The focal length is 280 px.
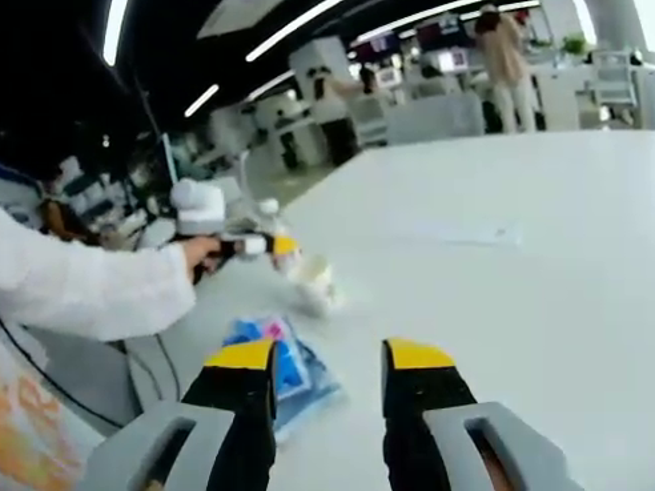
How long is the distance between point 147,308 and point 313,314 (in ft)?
0.84

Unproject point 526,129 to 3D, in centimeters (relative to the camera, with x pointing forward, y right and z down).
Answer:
(196.9, 186.0, -100.8)

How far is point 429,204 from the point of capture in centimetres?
60.2

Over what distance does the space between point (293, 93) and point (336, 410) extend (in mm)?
5023

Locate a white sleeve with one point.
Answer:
(68, 276)

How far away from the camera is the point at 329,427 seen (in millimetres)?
270

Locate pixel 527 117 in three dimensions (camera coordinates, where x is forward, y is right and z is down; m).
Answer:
(1.898, 1.850, -1.101)

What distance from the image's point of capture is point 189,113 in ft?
13.91

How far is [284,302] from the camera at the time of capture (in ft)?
1.67

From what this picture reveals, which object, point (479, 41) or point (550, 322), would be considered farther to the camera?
point (479, 41)

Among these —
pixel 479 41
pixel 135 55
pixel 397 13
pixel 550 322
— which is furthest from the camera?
pixel 397 13

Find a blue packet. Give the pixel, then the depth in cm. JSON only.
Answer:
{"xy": [288, 369], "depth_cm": 32.6}

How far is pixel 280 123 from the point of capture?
4.61 m

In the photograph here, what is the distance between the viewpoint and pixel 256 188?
4663mm

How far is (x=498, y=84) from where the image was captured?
73.40 inches

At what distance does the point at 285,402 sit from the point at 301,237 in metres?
0.46

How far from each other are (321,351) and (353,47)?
3.81 meters

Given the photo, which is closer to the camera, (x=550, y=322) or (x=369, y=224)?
(x=550, y=322)

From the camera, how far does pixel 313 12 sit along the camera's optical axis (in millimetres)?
3218
